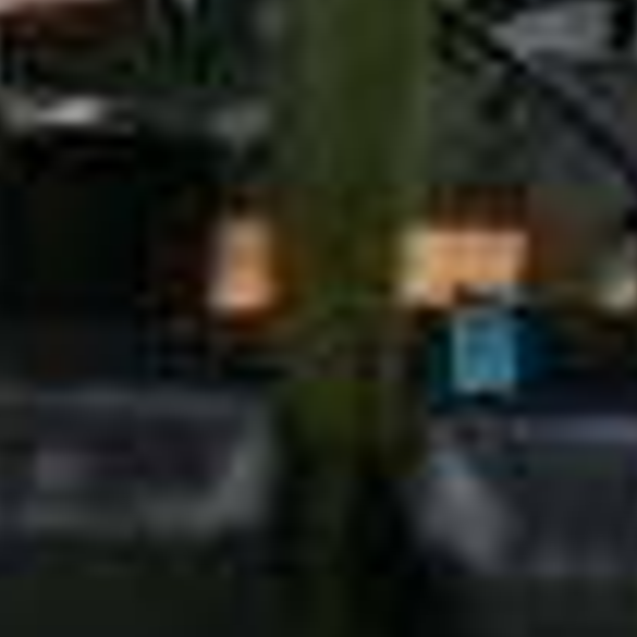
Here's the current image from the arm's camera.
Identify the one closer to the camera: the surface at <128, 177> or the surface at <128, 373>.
surface at <128, 373>
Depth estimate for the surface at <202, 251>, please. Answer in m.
2.06
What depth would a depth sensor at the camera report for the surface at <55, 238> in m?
2.03
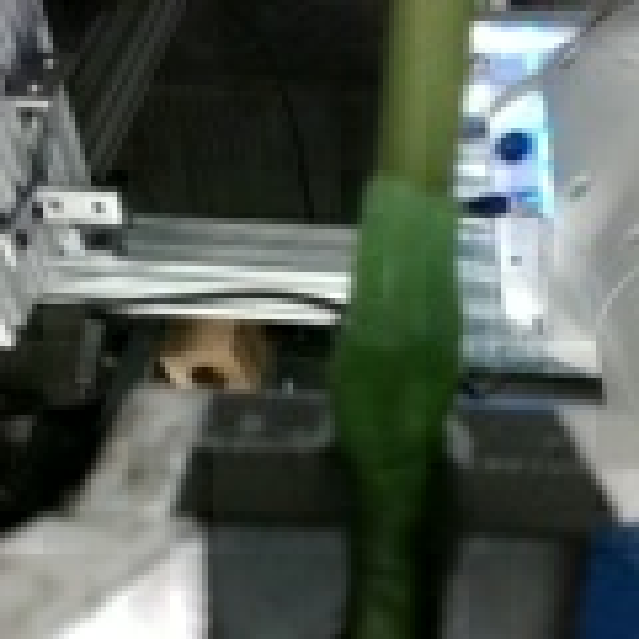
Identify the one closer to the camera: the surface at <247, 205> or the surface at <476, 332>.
surface at <476, 332>
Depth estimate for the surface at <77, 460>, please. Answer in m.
1.09
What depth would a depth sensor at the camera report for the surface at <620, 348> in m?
0.29
